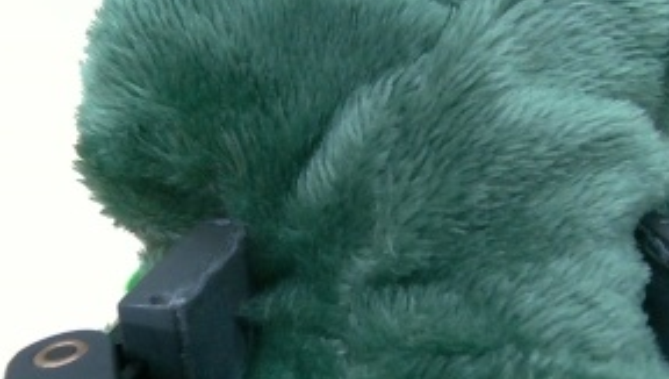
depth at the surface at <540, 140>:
2.6 inches
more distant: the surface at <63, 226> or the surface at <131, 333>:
the surface at <63, 226>
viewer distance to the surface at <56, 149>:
5.2 inches
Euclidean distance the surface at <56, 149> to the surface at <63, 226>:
0.8 inches
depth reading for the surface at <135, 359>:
2.7 inches
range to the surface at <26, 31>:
5.9 inches
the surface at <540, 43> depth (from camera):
2.7 inches
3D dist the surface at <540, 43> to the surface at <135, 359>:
2.7 inches
